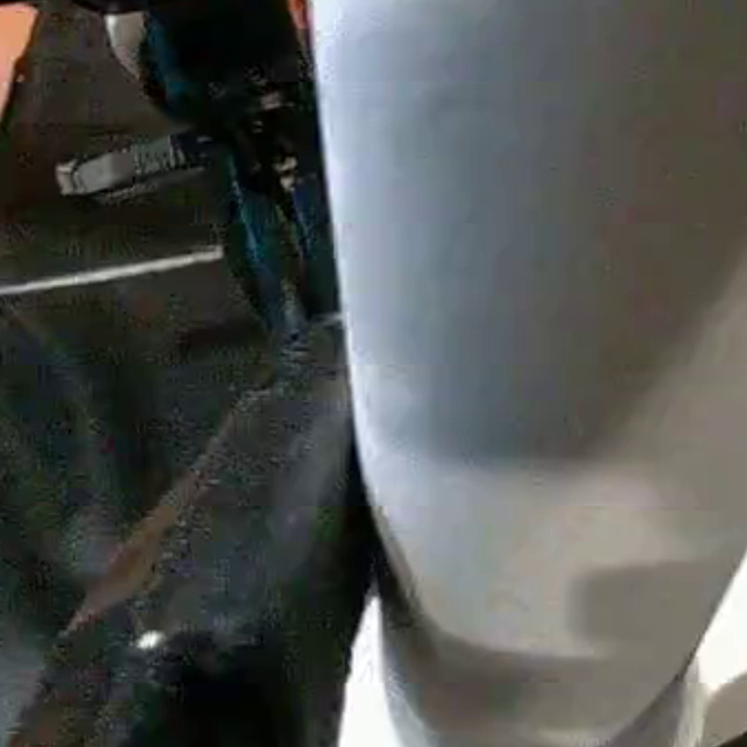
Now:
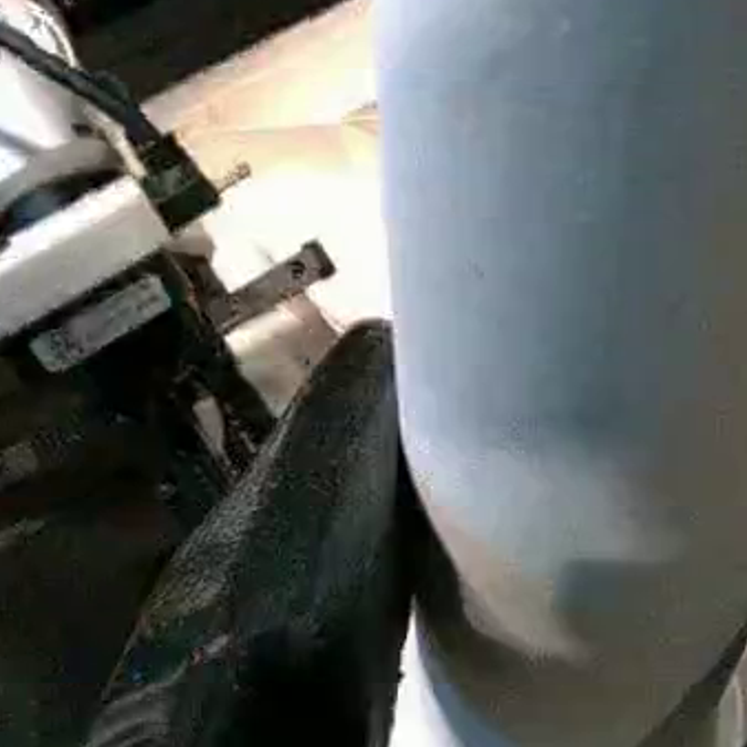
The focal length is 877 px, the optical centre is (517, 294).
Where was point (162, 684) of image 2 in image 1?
on the gripper
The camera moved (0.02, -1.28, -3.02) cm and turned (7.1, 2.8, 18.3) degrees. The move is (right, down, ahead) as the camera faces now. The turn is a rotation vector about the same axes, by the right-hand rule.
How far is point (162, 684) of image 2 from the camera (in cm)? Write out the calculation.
Same point in image 1: it moves with the camera, so can't triangulate
Estimated depth: about 5.5 cm
